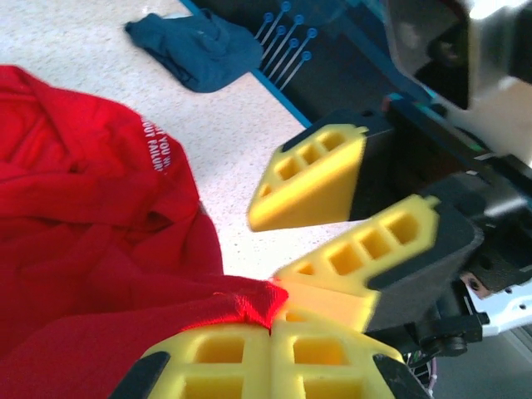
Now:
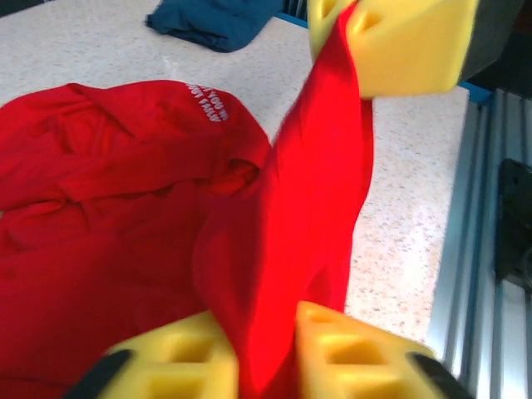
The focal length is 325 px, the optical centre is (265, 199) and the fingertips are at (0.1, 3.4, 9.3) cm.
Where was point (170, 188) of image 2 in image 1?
[88, 225]
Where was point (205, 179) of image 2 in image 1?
[125, 227]
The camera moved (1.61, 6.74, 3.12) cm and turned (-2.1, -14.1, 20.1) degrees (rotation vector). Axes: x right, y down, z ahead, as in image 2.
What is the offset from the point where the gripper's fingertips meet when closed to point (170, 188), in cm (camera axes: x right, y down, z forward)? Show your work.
Same point in image 1: (88, 225)
Lens distortion: small
With the camera's turn undone = (88, 225) rotated by (2.1, 14.1, -20.1) degrees = (196, 252)
Shift in y = 252 − 188 = 64 px
Pixels from centre = 252 − 199 = 53 px
Depth = (focal length × move down − pixels from centre × move ahead) ÷ shift = (325 × 6.74 − 53 × 3.12) ÷ 64 = (2190.5 − 165.36) ÷ 64 = 2025.14 ÷ 64 = 31.6 cm
Right of the camera = (x − centre x) × depth ÷ focal length = (170 − 265) × 31.6 ÷ 325 = -9.2 cm
Down from the camera = (y − centre y) × depth ÷ focal length = (188 − 199) × 31.6 ÷ 325 = -1.1 cm
From the fingertips = (right, down, depth) − fingertips = (-9.2, -1.1, 31.6) − (0.1, 3.4, 9.3) = (-9.3, -4.5, 22.3) cm
Would closing now pinch that exact spot? no
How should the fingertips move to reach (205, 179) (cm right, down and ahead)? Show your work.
Same point in image 1: (125, 227)
Lens distortion: small
With the camera's turn undone = (125, 227) rotated by (2.1, 14.1, -20.1) degrees = (226, 244)
Shift in y = 244 − 179 = 65 px
Pixels from centre = 244 − 199 = 45 px
Depth = (focal length × move down − pixels from centre × move ahead) ÷ shift = (325 × 6.74 − 45 × 3.12) ÷ 65 = (2190.5 − 140.4) ÷ 65 = 2050.1 ÷ 65 = 31.5 cm
Right of the camera = (x − centre x) × depth ÷ focal length = (205 − 265) × 31.5 ÷ 325 = -5.8 cm
Down from the camera = (y − centre y) × depth ÷ focal length = (179 − 199) × 31.5 ÷ 325 = -1.9 cm
From the fingertips = (right, down, depth) − fingertips = (-5.8, -1.9, 31.5) − (0.1, 3.4, 9.3) = (-5.9, -5.3, 22.2) cm
Would closing now pinch that exact spot? no
